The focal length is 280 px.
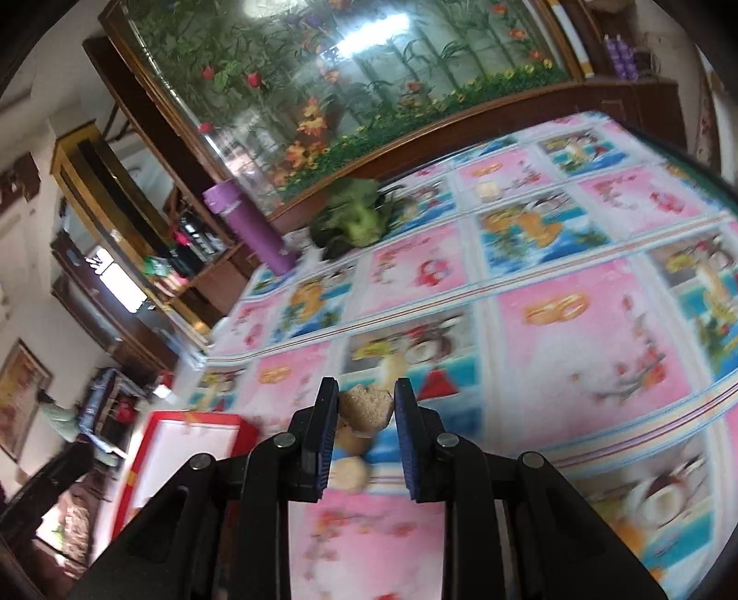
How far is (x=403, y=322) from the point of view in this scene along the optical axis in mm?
257

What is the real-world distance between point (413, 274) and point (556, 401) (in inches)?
7.86

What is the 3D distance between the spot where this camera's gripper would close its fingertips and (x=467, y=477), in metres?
0.073

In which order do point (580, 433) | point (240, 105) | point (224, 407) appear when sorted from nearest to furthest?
point (580, 433)
point (224, 407)
point (240, 105)

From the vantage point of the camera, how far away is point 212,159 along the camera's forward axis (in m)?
1.191

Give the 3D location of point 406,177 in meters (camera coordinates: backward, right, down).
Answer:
(-0.495, 0.077, -0.255)

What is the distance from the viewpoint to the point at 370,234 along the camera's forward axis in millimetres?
387

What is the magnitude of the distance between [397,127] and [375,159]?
188mm

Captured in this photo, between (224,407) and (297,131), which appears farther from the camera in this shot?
(297,131)

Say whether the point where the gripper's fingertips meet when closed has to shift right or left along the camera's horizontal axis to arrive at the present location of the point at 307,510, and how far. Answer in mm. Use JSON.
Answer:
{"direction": "left", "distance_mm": 44}

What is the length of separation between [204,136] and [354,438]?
1.644 m

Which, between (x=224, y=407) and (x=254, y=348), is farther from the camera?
(x=254, y=348)

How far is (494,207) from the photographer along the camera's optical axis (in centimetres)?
30.4

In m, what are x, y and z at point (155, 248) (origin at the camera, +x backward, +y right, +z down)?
(-1.697, -1.608, -0.487)

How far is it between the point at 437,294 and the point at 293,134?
1256mm

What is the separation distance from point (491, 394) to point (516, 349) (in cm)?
3.7

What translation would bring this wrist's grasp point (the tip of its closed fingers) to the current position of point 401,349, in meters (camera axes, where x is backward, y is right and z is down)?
(-0.105, 0.029, -0.005)

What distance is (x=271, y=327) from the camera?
399mm

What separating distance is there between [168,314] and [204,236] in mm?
712

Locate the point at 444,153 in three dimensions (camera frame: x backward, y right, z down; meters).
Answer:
(-1.030, 0.330, -0.670)

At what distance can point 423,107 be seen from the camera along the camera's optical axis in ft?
3.200

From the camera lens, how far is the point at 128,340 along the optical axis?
270.9 centimetres

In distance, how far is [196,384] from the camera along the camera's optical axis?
39.4cm

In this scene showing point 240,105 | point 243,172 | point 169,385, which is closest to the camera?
point 240,105

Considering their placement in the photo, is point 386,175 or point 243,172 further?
point 243,172

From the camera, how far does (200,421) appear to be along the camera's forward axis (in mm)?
291

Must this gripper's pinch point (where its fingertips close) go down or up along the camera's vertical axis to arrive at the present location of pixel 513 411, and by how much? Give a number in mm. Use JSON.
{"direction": "down", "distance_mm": 23}
